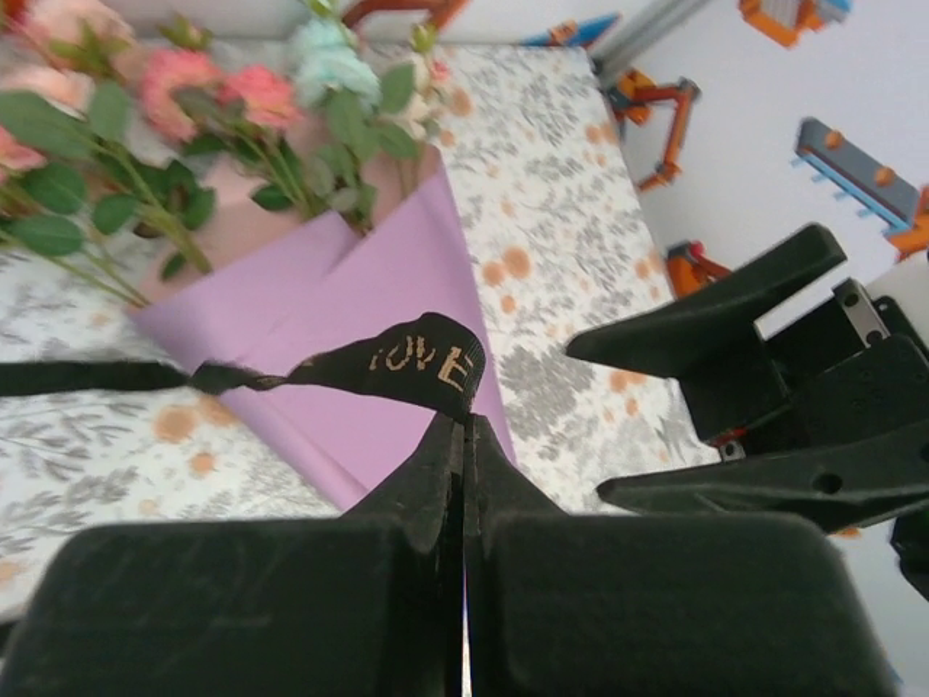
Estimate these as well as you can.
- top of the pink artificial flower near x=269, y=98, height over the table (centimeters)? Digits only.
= 6.4
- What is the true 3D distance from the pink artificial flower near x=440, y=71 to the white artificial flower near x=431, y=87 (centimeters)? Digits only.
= 2.1
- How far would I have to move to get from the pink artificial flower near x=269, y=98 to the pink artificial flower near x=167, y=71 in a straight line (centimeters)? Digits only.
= 7.7
